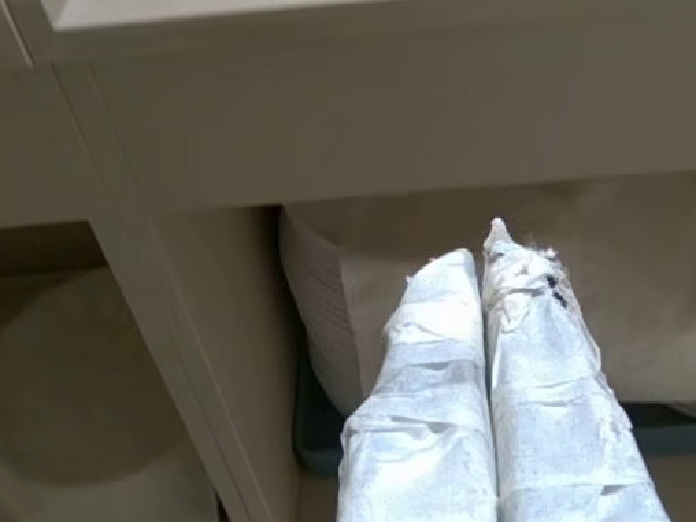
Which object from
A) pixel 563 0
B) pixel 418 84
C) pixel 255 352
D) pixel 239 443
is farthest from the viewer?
pixel 255 352

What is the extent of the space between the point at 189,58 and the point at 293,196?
3.19 inches

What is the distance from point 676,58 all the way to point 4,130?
27.6 centimetres

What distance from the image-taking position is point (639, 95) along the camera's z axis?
1.176 ft

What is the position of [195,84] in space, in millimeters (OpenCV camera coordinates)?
(-60, -70, 360)

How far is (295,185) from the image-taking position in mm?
401

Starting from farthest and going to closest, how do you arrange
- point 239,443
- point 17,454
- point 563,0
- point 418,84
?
point 17,454
point 239,443
point 418,84
point 563,0

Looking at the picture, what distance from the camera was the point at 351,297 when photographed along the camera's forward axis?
1.991 feet

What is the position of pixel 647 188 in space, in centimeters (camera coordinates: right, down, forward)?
(20.6, -5.0, 59.6)

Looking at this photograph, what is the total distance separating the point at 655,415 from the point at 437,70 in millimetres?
464

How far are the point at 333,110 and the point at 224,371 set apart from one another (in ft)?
0.719

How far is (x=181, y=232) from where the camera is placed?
46.6 centimetres

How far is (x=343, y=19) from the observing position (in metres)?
0.338

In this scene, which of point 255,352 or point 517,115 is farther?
point 255,352

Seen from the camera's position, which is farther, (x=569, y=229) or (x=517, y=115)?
(x=569, y=229)

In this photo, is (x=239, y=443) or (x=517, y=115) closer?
(x=517, y=115)

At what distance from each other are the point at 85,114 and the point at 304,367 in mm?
430

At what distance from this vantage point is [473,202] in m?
0.599

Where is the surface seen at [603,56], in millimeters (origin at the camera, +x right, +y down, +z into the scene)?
(101, -80, 346)

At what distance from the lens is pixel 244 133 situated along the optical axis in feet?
1.241

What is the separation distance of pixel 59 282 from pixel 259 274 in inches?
12.05

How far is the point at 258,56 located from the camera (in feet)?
1.151

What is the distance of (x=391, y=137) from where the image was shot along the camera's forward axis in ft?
1.236
